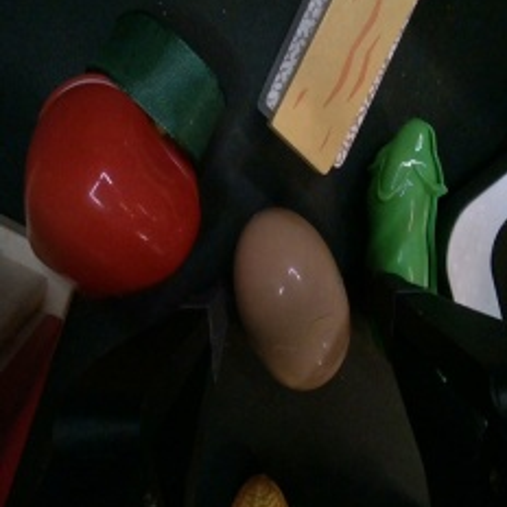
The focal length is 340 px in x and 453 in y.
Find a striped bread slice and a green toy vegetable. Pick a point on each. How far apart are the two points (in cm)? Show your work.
Striped bread slice: pixel (357, 31), depth: about 12.7 cm
Green toy vegetable: pixel (409, 206), depth: about 14.0 cm
Gap in the image plane: about 5.4 cm
Depth gap = 14.0 - 12.7 = 1.3 cm
Total distance = sqrt(gap in the image plane^2 + depth gap^2) = sqrt(5.4^2 + 1.3^2) = 5.6 cm
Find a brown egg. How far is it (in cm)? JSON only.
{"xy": [291, 296], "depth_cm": 12.7}
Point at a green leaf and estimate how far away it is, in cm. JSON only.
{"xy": [167, 77], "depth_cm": 11.5}
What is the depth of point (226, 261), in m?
0.16
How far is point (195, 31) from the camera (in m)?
0.14
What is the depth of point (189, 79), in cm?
11.7
